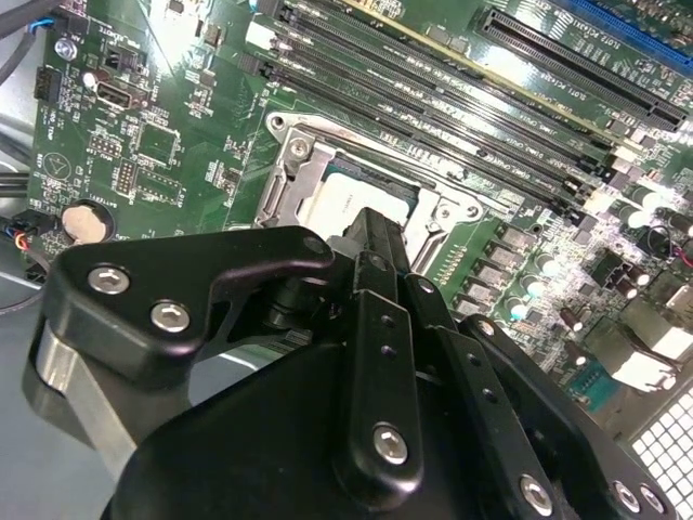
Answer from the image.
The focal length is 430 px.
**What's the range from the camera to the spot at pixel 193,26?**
0.168 metres

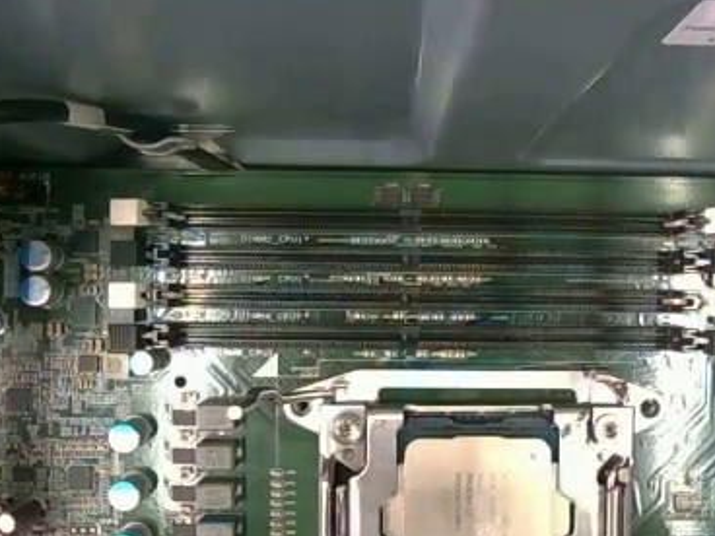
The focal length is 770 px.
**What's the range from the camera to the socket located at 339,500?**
0.204 metres

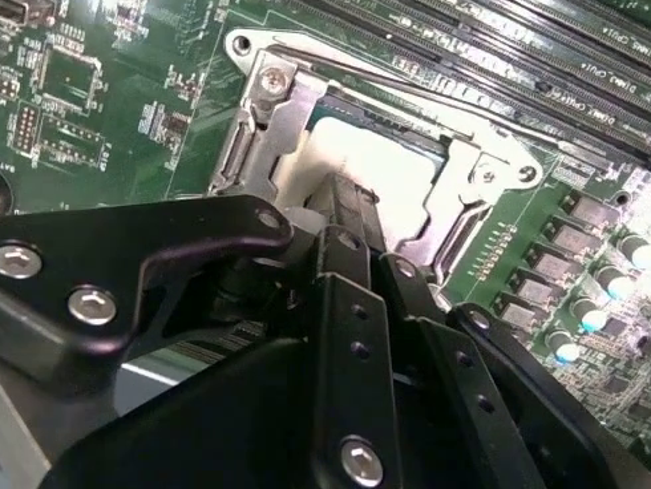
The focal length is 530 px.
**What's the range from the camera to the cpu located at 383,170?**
0.159 metres

